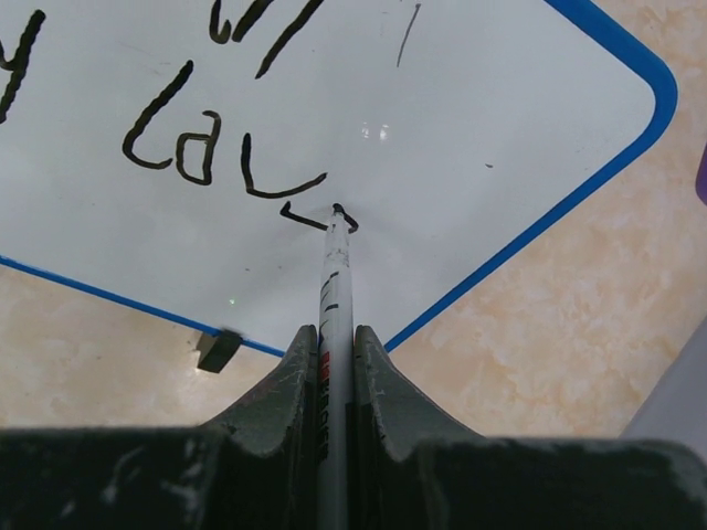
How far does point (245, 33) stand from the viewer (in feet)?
0.430

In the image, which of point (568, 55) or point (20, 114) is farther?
point (20, 114)

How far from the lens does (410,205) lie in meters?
0.174

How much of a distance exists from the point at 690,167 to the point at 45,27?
45.1 cm

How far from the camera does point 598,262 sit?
0.376m

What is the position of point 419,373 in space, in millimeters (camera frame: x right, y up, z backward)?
(46, -76, -334)

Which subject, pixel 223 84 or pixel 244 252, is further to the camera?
pixel 244 252

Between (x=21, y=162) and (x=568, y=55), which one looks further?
(x=21, y=162)

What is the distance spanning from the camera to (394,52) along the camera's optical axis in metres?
0.132

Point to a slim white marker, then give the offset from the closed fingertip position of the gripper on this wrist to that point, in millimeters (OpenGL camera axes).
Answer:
(336, 271), offset (-1, 20, -2)

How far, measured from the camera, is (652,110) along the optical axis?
0.456 ft

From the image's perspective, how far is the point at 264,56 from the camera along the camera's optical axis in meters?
0.136

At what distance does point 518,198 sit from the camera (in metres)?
0.167

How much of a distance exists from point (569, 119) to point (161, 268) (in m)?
0.173

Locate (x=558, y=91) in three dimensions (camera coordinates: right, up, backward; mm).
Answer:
(59, 50, -136)

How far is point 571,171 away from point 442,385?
0.219 meters

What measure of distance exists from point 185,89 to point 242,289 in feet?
0.330

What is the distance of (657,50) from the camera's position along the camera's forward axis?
36.3cm
